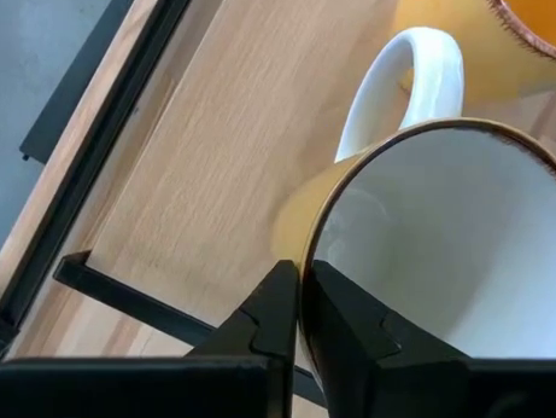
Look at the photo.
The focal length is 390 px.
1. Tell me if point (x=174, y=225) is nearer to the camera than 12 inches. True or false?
true
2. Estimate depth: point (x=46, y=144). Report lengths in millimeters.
635
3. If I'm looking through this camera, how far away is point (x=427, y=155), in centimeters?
12.1
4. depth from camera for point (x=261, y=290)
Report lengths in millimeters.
84
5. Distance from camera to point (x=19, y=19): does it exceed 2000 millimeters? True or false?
false
